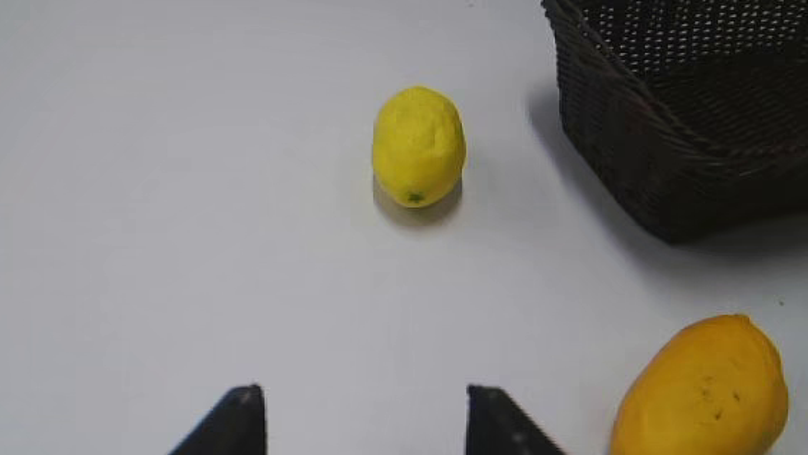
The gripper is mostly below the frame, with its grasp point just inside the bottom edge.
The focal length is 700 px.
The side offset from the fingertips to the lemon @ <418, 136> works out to three centimetres right.
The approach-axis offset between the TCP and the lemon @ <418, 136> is thirty centimetres.
